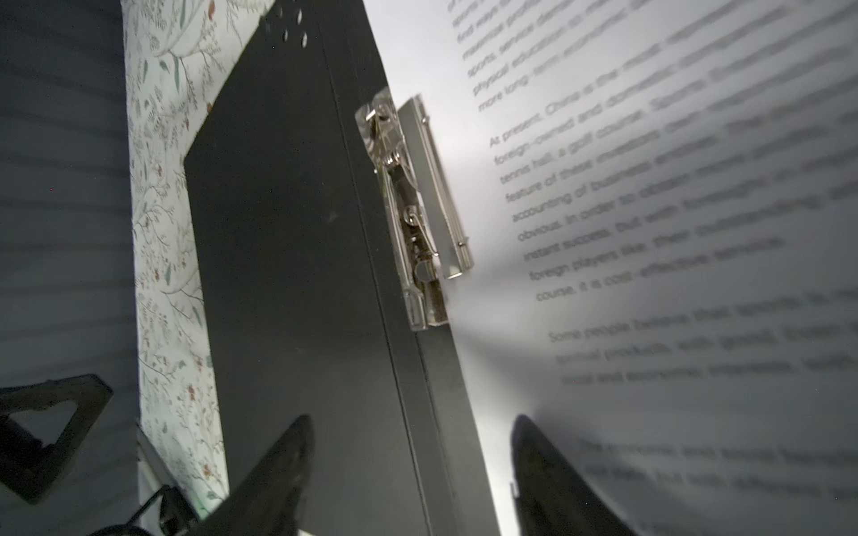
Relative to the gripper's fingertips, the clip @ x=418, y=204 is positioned 0.1 inches right, 2.0 inches up and 2.4 inches forward.
